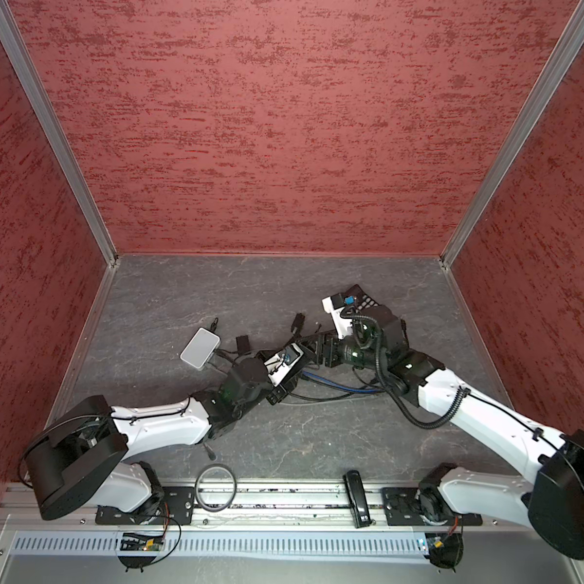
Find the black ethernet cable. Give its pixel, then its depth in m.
(220, 351), 0.980 m
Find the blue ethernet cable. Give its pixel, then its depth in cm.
(317, 377), 94.7 cm
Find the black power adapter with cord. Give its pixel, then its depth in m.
(242, 342), 1.007 m
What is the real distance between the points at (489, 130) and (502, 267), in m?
0.38
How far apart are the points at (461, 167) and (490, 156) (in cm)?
7.3
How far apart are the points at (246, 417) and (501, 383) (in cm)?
73.1
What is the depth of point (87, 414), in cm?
46.1
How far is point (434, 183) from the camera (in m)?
1.05
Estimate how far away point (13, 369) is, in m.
0.79
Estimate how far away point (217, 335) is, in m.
1.00
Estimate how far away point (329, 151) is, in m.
0.96
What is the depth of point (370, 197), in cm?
108.4
